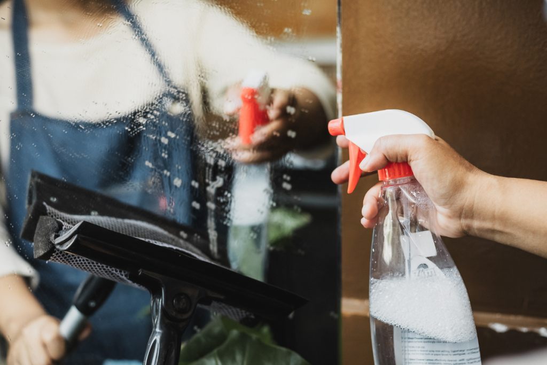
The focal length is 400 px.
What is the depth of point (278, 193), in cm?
42.1
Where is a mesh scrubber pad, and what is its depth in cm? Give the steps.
Position in the image: (135, 232)
Endpoints: (47, 214), (252, 316)
Size in the image = √((252 − 47)² + (316 − 214)²) = 229 px
True size ≈ 19.0 cm
Distance from the camera = focal length × true size ÷ size in the image = 400 × 19.0 ÷ 229 = 33.2 cm
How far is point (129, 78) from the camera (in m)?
0.39
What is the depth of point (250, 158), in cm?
41.2
